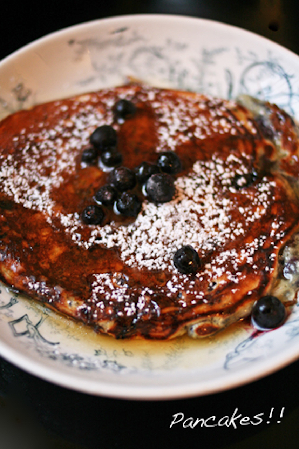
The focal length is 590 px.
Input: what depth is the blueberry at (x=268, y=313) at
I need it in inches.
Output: Close to 9.0 inches.
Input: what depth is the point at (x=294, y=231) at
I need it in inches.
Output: Close to 9.9 inches.
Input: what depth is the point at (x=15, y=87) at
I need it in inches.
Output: Close to 11.3 inches.
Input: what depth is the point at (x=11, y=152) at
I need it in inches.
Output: Close to 10.5 inches.
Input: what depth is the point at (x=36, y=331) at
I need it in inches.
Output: Close to 9.1 inches.
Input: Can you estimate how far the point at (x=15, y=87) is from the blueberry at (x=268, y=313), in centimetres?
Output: The distance is about 16.1 centimetres.
